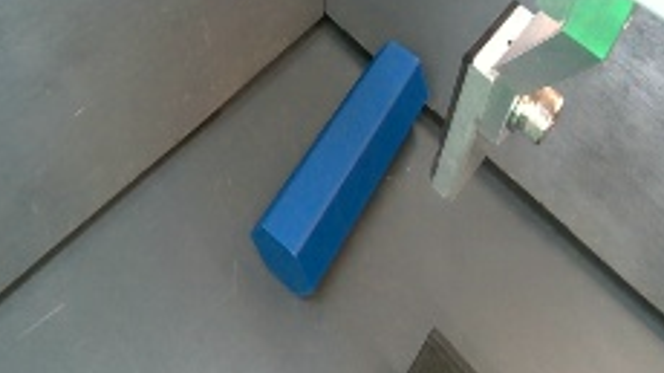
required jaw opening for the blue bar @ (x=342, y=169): 4.8 centimeters.
